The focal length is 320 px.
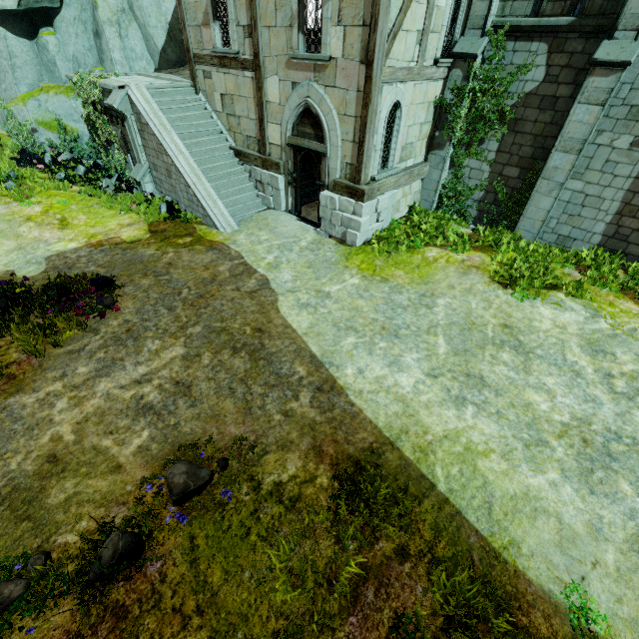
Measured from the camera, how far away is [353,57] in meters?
7.99

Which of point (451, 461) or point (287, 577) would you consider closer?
point (287, 577)

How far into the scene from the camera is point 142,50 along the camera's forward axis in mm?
15109

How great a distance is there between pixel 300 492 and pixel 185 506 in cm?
165

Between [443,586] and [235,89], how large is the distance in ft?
46.8

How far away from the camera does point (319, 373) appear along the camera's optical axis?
6.64 m

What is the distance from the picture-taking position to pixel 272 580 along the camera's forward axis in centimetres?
391

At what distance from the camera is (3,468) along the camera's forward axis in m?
4.96

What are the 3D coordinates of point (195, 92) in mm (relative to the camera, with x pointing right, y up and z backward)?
(-4906, 8964, -12609)

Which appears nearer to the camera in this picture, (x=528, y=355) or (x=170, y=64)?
(x=528, y=355)

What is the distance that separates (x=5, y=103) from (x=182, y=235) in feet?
49.8

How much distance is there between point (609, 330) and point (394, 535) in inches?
272

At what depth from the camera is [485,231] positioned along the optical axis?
10688 millimetres

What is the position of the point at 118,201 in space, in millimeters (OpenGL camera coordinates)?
(-7881, 4635, -12516)

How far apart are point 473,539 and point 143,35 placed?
71.5 ft

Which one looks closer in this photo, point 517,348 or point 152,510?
point 152,510

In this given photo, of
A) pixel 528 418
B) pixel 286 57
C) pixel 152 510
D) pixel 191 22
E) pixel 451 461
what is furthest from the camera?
pixel 191 22

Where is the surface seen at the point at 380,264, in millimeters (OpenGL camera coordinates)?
(1880, 1696, -9781)

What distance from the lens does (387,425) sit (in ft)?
18.9

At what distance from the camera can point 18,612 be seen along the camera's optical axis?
3697mm

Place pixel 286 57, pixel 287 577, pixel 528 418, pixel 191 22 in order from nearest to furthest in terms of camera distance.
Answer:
pixel 287 577 → pixel 528 418 → pixel 286 57 → pixel 191 22

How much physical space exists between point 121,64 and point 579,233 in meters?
20.4

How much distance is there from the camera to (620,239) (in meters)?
9.41
